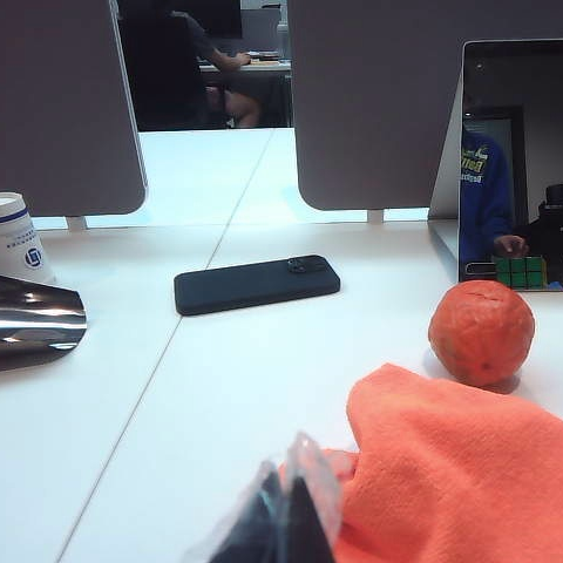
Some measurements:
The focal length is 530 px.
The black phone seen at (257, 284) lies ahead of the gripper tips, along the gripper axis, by 40 cm.
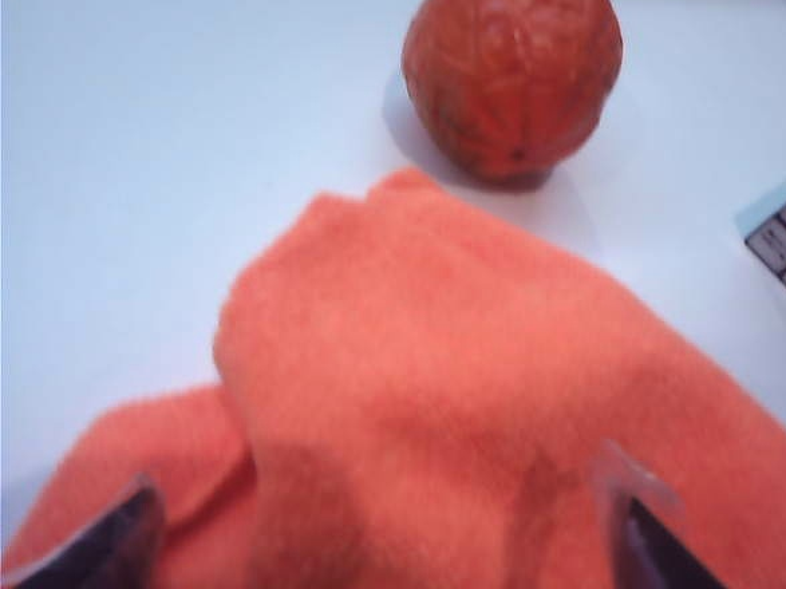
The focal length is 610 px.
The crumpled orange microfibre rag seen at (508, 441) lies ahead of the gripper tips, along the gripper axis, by 3 cm.
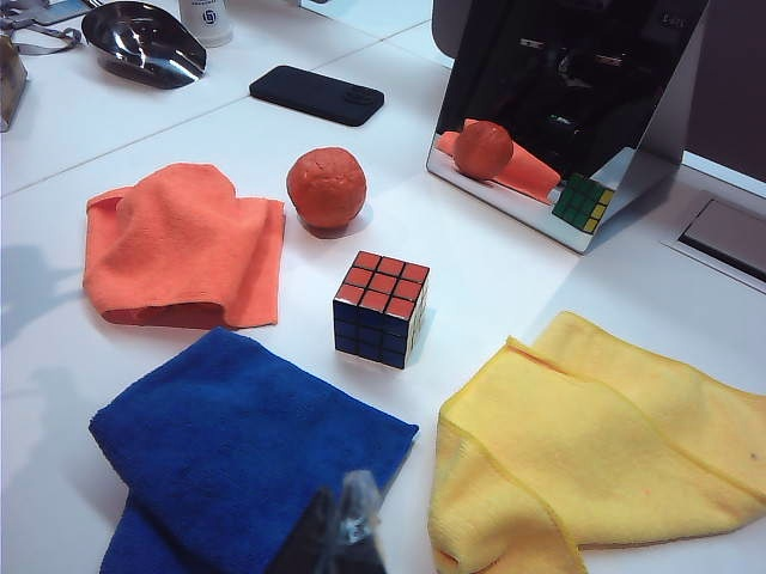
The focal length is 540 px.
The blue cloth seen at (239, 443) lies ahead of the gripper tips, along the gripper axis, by 17 cm.
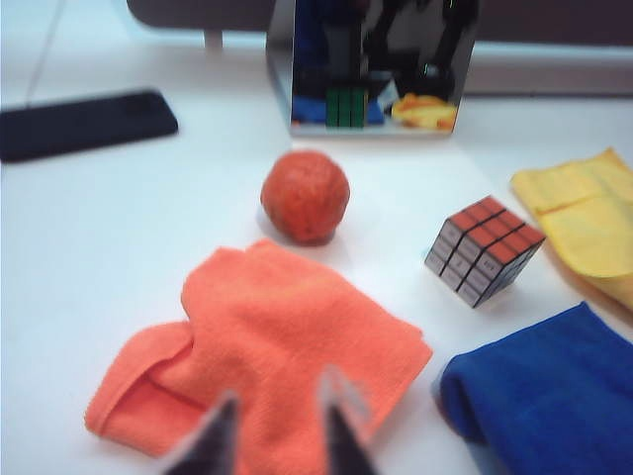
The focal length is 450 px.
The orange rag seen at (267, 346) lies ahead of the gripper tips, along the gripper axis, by 13 cm.
